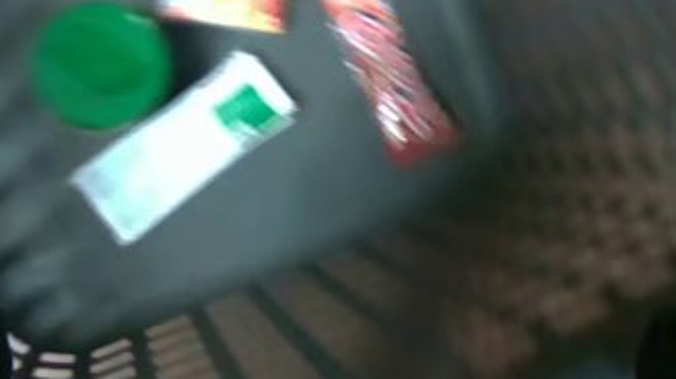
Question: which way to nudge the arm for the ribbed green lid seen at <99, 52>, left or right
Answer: Left

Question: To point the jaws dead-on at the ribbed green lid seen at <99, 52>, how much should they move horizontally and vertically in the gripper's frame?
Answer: Left: 11.0 cm; down: 5.3 cm

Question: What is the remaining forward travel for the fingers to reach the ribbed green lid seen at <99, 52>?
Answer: About 24.4 cm

